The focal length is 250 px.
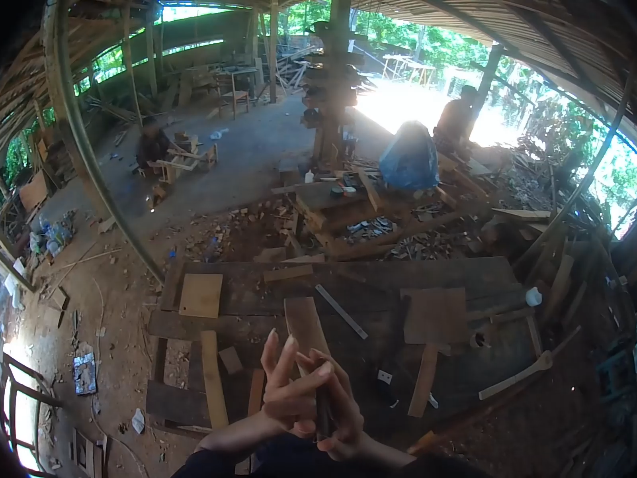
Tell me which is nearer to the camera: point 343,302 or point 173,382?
point 343,302

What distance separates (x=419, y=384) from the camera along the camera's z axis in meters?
0.823

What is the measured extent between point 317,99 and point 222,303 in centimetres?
237.4

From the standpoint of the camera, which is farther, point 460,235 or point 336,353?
point 460,235

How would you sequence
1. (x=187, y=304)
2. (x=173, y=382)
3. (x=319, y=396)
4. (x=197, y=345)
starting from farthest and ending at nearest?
(x=173, y=382) → (x=187, y=304) → (x=197, y=345) → (x=319, y=396)

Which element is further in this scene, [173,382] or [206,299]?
[173,382]

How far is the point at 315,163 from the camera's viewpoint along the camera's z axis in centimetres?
291.7

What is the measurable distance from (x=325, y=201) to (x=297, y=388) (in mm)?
1181

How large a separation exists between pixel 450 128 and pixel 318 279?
79.84 inches

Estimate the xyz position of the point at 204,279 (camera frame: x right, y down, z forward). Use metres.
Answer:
(-0.529, 0.182, 1.039)

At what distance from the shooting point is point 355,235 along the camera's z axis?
2.203 meters

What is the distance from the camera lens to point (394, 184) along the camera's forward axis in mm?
1381

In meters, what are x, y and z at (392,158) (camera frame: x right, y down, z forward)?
(0.420, -0.470, 1.317)

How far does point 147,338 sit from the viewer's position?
141.2 centimetres

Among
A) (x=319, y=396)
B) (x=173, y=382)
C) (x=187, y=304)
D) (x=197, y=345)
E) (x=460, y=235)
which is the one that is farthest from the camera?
(x=460, y=235)

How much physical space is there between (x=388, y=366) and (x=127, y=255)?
7.847 ft

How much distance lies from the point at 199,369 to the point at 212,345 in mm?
118

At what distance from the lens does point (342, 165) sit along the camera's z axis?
8.853 feet

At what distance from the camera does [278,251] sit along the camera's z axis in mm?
2053

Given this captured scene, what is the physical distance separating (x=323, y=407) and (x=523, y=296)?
1560mm

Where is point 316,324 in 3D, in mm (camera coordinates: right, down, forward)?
(-10, 333, 919)

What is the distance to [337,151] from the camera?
2.666m

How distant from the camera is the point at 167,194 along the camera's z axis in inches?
96.16
